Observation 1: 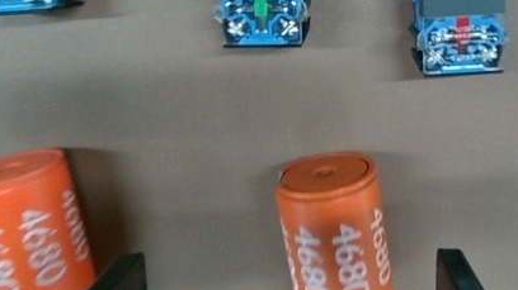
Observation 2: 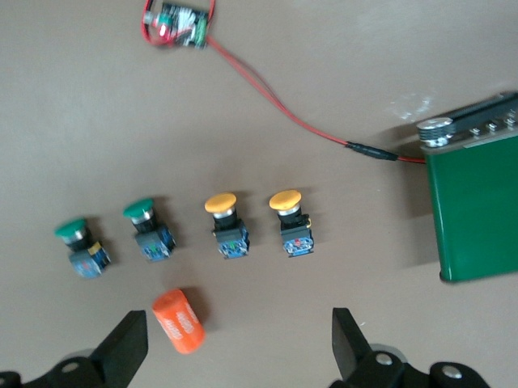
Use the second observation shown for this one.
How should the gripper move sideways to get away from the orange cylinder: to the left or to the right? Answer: right
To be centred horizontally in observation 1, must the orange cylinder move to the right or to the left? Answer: left
